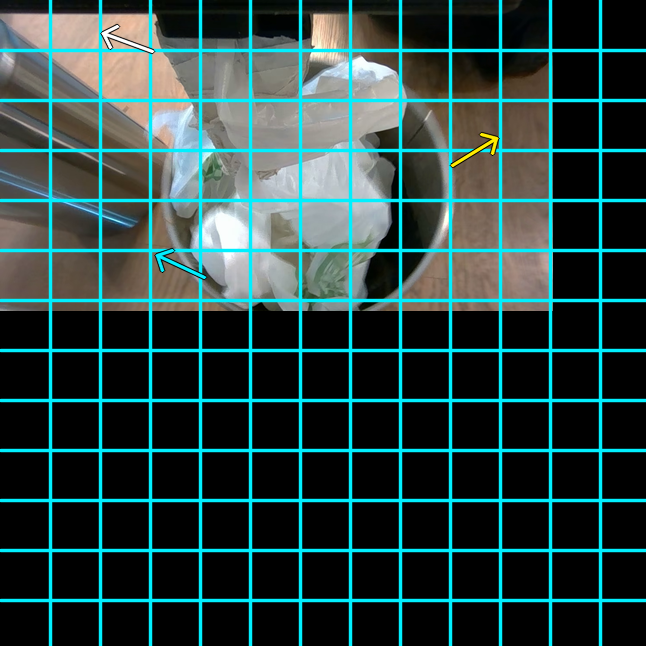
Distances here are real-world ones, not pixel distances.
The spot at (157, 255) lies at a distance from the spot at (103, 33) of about 642 millimeters.
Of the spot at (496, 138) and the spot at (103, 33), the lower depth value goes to the spot at (496, 138).
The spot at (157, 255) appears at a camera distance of 506 millimeters.
